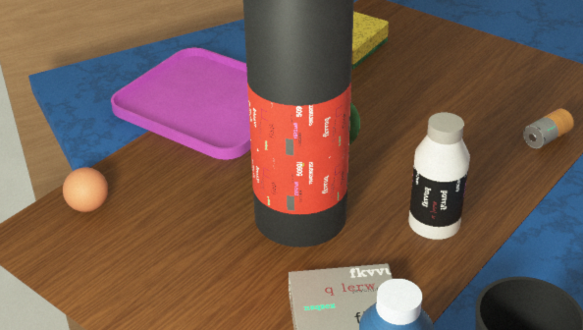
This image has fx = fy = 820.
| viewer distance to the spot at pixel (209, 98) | 947 mm |
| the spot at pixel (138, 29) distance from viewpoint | 1260 mm |
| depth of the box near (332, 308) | 657 mm |
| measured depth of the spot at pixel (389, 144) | 877 mm |
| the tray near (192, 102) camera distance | 941 mm |
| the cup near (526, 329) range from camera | 622 mm |
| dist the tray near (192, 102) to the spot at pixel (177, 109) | 22 mm |
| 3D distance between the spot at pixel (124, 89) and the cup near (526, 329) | 536 mm |
